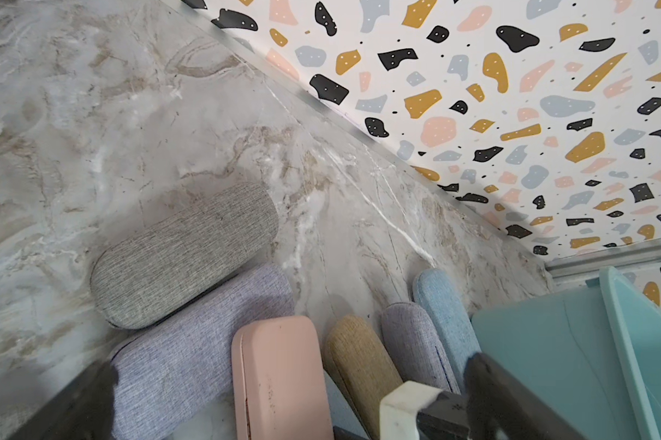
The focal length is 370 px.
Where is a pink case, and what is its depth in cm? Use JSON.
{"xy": [284, 428], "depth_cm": 24.1}
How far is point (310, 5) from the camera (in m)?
0.405
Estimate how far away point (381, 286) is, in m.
0.432
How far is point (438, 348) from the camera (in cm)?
36.1
